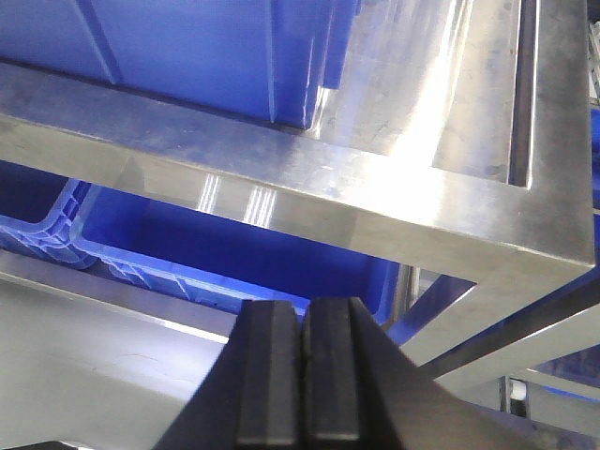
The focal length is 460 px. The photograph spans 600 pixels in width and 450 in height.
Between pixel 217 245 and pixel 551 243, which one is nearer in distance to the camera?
pixel 551 243

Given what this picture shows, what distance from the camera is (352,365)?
9.3 centimetres

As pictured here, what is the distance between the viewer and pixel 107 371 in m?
1.02

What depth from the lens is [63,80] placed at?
0.925 feet

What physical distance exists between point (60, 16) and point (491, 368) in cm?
44.0

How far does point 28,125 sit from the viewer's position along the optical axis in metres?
0.27

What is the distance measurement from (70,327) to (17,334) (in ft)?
0.38

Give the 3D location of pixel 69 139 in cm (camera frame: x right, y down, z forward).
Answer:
(-13.2, -4.1, 26.8)

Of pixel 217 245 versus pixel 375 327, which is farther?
pixel 217 245

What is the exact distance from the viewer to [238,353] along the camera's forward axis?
0.09 meters

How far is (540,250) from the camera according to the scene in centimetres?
24.4

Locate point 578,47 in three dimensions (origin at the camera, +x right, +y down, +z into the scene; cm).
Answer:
(18.7, -11.1, 31.7)

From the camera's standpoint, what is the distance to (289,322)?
104 mm

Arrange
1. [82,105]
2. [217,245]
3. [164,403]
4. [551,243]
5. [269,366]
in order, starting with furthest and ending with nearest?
[164,403]
[217,245]
[82,105]
[551,243]
[269,366]

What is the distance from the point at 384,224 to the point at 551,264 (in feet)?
0.29

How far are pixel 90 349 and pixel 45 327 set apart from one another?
12.0 cm

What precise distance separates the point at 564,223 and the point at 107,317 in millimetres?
1041

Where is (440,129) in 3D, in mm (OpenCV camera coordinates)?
(89, -52, 300)

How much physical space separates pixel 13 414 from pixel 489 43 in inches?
43.99

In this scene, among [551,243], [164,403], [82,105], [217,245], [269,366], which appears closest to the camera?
[269,366]

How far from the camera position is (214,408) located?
77mm

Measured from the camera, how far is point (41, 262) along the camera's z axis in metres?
0.82

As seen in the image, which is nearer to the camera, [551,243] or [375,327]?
[375,327]
